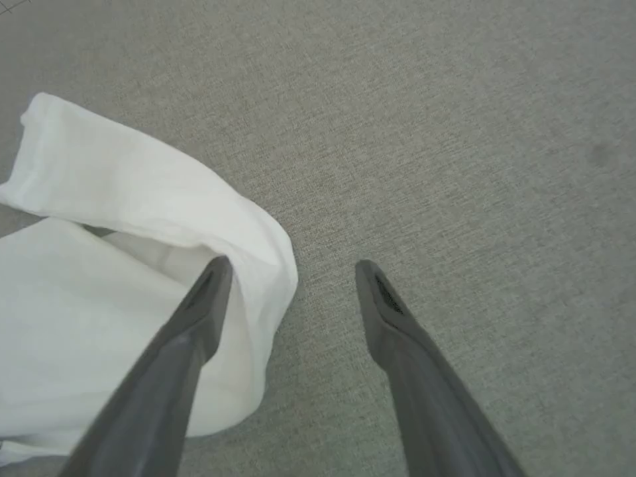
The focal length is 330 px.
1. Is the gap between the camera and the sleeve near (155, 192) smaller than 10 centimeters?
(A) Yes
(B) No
(B) No
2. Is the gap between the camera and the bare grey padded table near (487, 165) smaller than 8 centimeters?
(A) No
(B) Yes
(A) No
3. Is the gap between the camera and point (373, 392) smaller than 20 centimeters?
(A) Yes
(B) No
(A) Yes
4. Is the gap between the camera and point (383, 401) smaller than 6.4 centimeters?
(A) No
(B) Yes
(A) No
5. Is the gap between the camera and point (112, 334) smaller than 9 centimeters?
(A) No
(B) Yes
(A) No
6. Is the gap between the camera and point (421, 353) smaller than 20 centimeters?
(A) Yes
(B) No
(A) Yes
